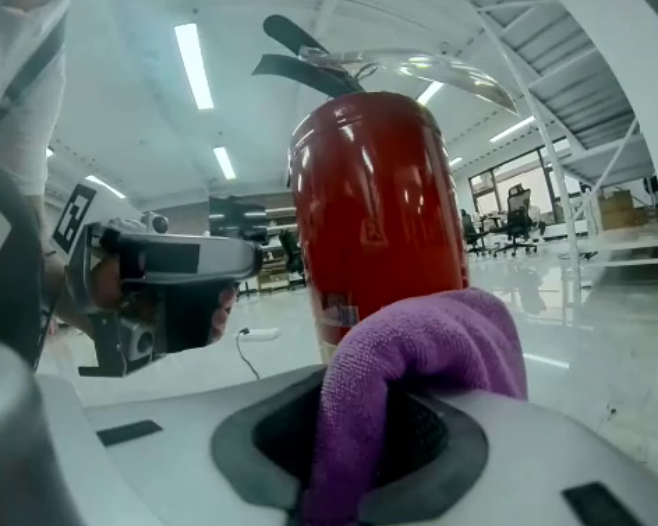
Comparing pixel [205, 134] and the purple cloth at [409, 345], the smaller distance from the camera belongs to the purple cloth at [409, 345].
A string stretched from pixel [193, 177] to the purple cloth at [409, 345] would measure 5.94 metres.
Between pixel [190, 218] and pixel [488, 124], the one more in the foreground is pixel [488, 124].
A straight line from pixel [181, 158] to pixel [205, 134] would be 0.96 metres long.
From where the picture was taken, pixel [193, 177] is about 4.53 metres away.
Going straight from pixel [190, 218] to pixel [345, 430] covers 6.20 metres.
Of pixel [345, 430] and pixel [181, 158], the lower depth value goes to pixel [345, 430].
